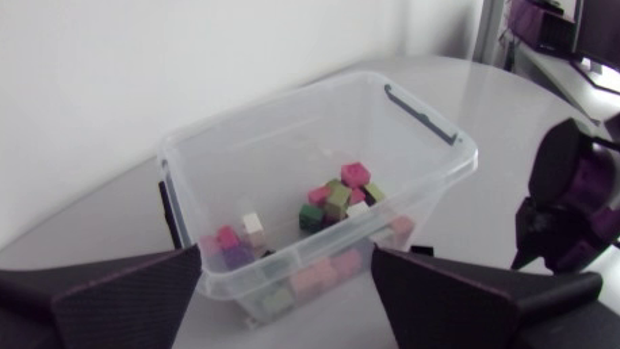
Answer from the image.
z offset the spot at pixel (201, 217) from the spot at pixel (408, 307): 9.9 inches
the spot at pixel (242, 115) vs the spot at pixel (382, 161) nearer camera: The spot at pixel (242, 115)
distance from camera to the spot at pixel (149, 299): 2.6 inches
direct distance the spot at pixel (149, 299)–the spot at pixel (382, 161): 15.3 inches
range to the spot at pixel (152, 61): 17.8 inches
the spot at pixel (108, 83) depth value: 16.3 inches
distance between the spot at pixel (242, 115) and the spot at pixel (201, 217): 4.9 inches
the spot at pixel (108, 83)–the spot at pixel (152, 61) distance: 3.3 inches
